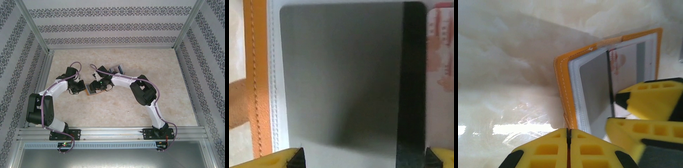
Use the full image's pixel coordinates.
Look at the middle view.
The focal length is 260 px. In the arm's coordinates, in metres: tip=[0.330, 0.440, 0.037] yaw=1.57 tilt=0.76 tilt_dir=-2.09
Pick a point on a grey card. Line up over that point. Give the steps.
Grey card: pixel (344, 100)
Spot straight below the gripper: (374, 155)
Gap right in the picture: about -0.011 m
Gap up in the picture: about 0.021 m
Picture right, in the arm's axes = (cos(yaw), sin(yaw)) = (cos(1.57), sin(1.57)) = (0.001, 1.000)
Picture up, in the arm's axes = (-sin(yaw), cos(yaw)) = (-1.000, 0.001)
Move = gap right * picture right + gap up * picture up = -0.011 * (0.001, 1.000) + 0.021 * (-1.000, 0.001) = (-0.021, -0.011) m
New position = tip + move = (0.330, 0.440) + (-0.021, -0.011) = (0.309, 0.429) m
Distance to move = sqrt((-0.021)^2 + (-0.011)^2) = 0.024 m
Lined up to begin with (within 0.02 m)? 0.024 >= 0.02, so no
